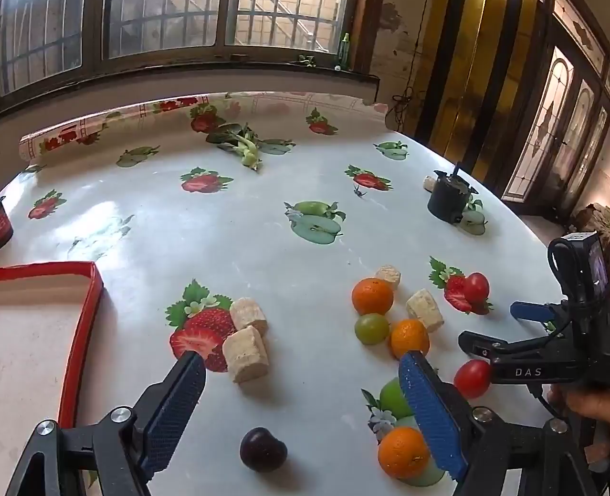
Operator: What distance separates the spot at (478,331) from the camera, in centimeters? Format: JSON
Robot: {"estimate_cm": 25.3}
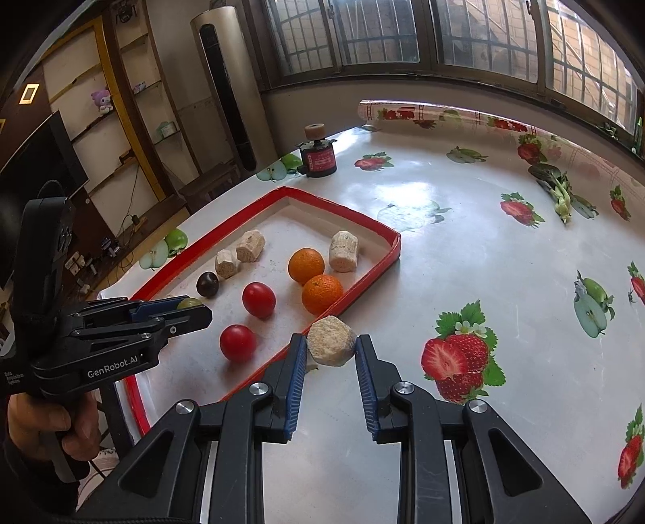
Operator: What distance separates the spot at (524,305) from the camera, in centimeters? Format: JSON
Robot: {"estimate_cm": 18.3}
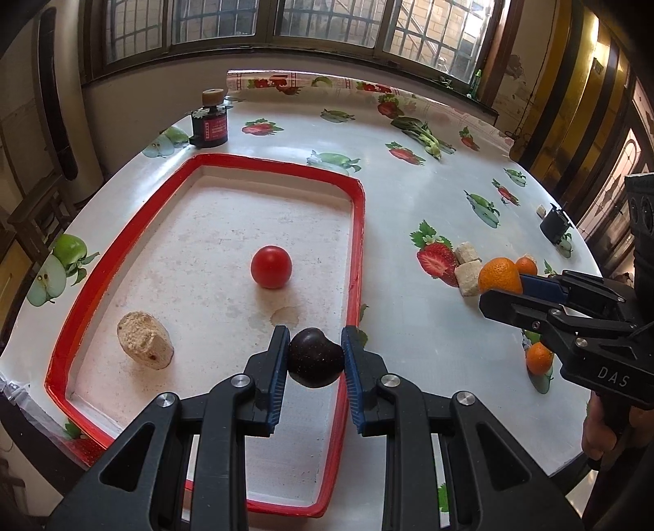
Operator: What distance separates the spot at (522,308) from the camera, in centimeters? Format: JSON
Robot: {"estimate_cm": 9.9}
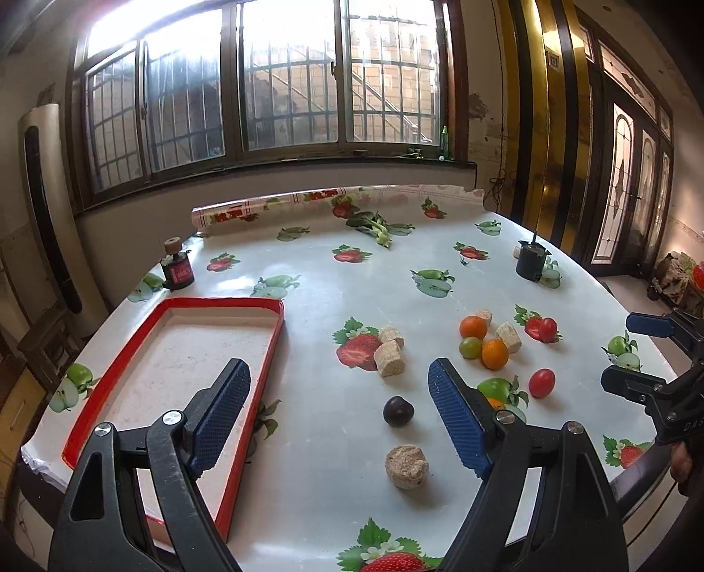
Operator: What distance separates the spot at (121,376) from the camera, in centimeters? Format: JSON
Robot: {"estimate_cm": 25.0}
